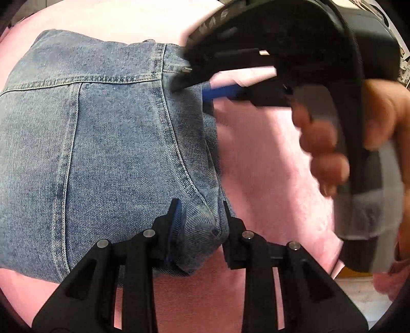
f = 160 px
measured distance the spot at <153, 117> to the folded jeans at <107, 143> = 0.053m
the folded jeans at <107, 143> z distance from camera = 0.119m
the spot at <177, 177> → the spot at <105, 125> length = 0.085m
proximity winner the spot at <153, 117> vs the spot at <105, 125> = The spot at <105, 125>
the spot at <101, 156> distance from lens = 0.113m
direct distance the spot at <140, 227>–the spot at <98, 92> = 0.141m
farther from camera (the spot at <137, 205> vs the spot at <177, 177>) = The spot at <177, 177>
